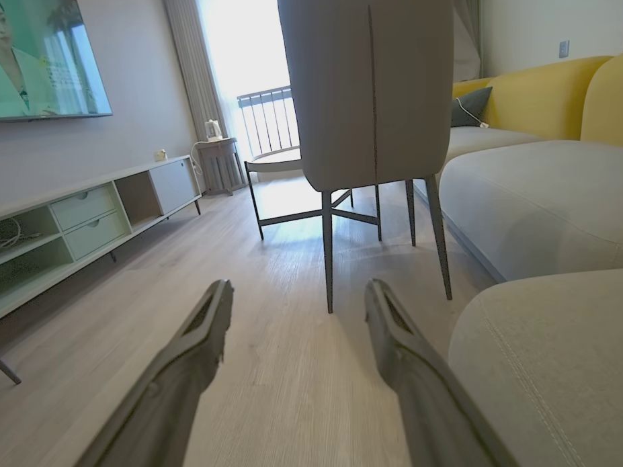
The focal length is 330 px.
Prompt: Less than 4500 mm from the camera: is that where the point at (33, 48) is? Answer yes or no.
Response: yes

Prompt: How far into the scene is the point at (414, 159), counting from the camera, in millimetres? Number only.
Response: 923

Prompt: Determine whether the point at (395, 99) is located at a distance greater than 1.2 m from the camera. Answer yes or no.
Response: no

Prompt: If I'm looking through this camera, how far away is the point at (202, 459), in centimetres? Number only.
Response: 68.4

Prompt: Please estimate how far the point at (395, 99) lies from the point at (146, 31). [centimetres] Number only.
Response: 332.0

